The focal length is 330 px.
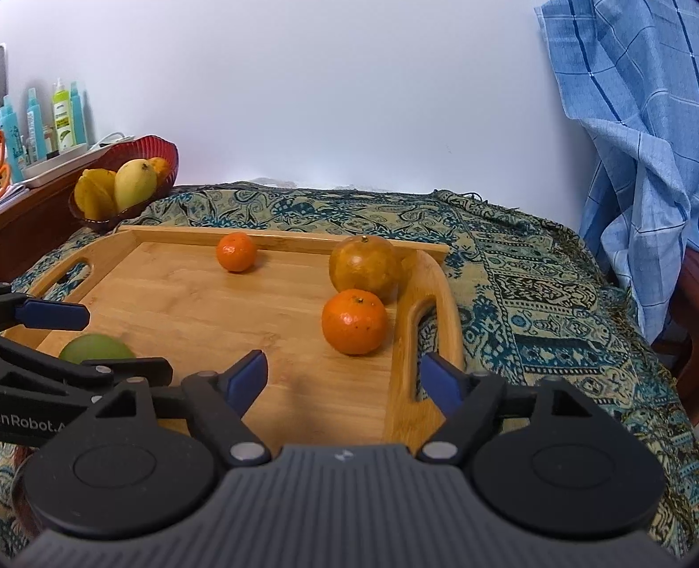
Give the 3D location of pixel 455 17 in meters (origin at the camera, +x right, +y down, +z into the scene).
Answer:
(0.182, -0.449, 0.402)

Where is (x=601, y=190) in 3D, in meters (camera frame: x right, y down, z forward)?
(0.462, -0.167, 0.455)

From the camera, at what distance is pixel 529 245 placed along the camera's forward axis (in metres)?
0.366

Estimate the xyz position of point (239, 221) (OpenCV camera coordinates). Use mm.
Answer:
(-139, -78, 395)

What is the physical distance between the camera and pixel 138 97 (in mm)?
560

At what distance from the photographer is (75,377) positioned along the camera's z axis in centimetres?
8.8

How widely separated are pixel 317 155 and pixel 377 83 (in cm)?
17.7

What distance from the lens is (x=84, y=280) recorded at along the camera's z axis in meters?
0.260

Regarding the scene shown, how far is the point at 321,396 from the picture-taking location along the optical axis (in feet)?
0.599

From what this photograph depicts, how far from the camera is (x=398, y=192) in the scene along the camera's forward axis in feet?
1.770

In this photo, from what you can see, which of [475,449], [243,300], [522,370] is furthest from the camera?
[243,300]

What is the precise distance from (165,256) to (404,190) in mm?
438

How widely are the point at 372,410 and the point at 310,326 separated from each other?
0.261 feet

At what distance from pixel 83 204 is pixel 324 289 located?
42.5 cm

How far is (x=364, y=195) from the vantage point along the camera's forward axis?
1.703ft

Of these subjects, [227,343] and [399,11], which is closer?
[227,343]

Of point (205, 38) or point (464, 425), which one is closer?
point (464, 425)

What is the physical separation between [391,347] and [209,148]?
2.003 feet

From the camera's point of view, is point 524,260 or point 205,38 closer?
point 524,260

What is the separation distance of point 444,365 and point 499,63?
22.26 inches

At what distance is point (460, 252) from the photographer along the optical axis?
0.340 meters

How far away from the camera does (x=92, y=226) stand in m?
0.404

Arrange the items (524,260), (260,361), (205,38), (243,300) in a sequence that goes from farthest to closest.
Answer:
1. (205,38)
2. (524,260)
3. (243,300)
4. (260,361)
